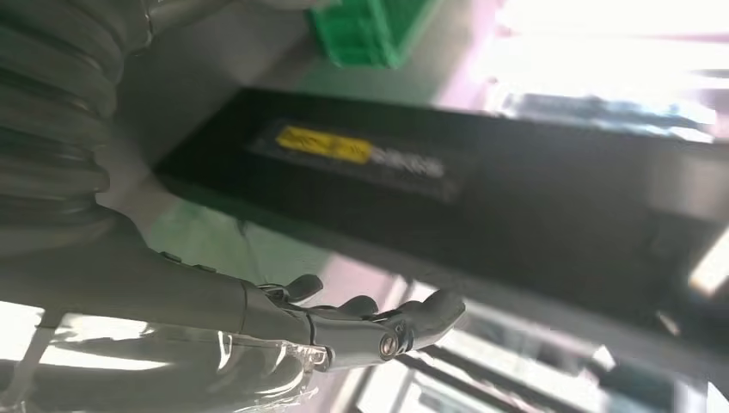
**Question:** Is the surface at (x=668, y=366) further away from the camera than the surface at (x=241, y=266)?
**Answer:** no

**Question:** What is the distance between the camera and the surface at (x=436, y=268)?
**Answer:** 19 centimeters

